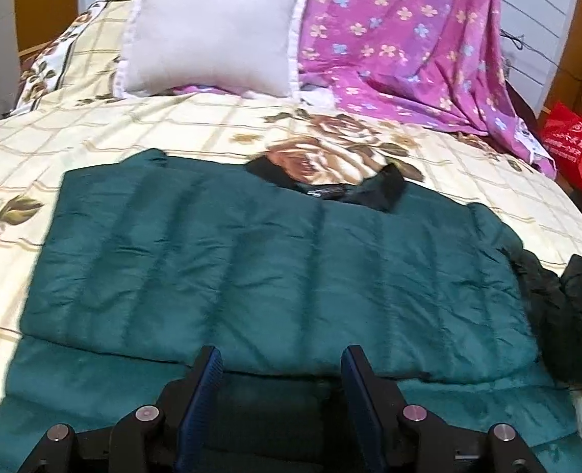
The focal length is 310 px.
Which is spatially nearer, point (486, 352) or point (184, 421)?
point (184, 421)

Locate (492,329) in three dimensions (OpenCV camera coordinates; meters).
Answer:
(0.153, 0.065, 0.193)

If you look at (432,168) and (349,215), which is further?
(432,168)

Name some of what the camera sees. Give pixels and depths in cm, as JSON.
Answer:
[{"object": "green jacket", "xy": [262, 267], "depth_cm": 19.0}]

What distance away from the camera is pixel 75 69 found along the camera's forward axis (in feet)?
1.960

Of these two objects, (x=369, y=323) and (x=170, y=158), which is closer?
(x=369, y=323)

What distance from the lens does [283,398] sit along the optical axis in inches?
6.11

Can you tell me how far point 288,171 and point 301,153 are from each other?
57 millimetres

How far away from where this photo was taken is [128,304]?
0.538 feet

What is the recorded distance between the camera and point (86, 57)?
598mm

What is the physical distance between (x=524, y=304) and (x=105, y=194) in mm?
362

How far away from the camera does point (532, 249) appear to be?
1.150ft

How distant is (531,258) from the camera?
0.281 metres

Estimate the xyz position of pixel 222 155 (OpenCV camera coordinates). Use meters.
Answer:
(-0.087, -0.105, 0.390)

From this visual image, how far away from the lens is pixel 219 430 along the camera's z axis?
136mm

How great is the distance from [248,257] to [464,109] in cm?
86.2

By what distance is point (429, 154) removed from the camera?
0.496 metres

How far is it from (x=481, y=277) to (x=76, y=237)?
31.7 centimetres
